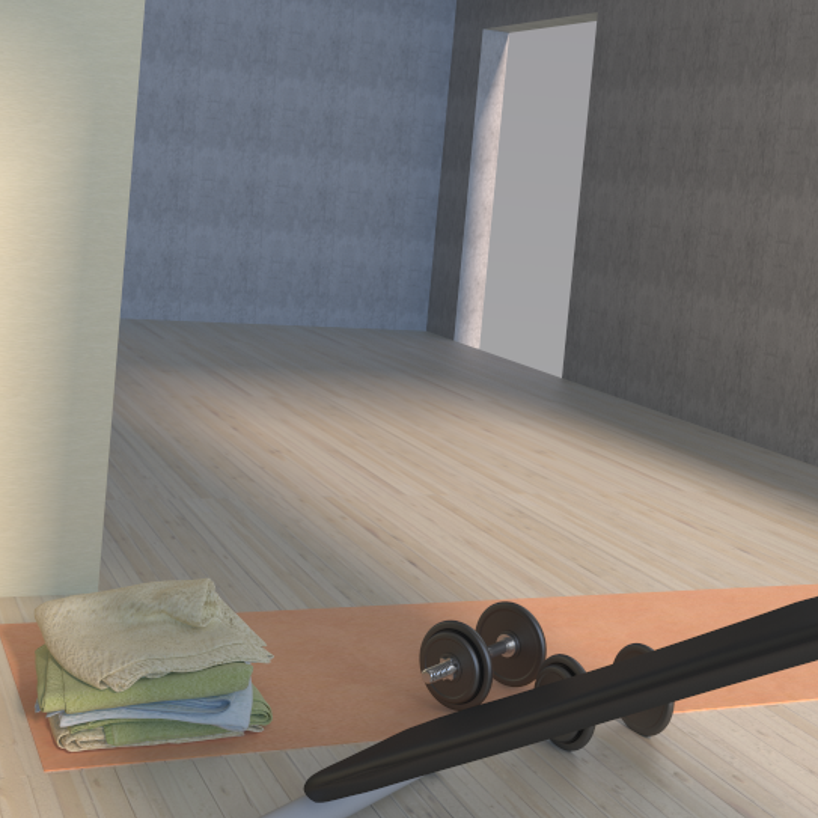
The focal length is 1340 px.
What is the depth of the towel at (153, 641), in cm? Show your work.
Opposite edges: (50, 652), (237, 614)
Real size: about 35.9 cm
Size in pixels = sqrt((237 - 50)^2 + (652 - 614)^2) = 191 px
Depth = focal length * real size / size in pixels = 1340 * 35.9 / 191 = 251.9 cm
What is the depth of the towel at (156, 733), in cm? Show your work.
Opposite edges: (50, 734), (236, 737)
Real size: about 35.2 cm
Size in pixels = sqrt((236 - 50)^2 + (737 - 734)^2) = 186 px
Depth = focal length * real size / size in pixels = 1340 * 35.2 / 186 = 253.6 cm
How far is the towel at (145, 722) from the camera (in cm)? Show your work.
Opposite edges: (37, 697), (271, 718)
Real size: about 44.4 cm
Size in pixels = sqrt((271 - 37)^2 + (718 - 697)^2) = 235 px
Depth = focal length * real size / size in pixels = 1340 * 44.4 / 235 = 253.2 cm
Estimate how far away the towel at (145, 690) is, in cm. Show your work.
Opposite edges: (35, 665), (250, 683)
Real size: about 40.1 cm
Size in pixels = sqrt((250 - 35)^2 + (683 - 665)^2) = 216 px
Depth = focal length * real size / size in pixels = 1340 * 40.1 / 216 = 248.8 cm
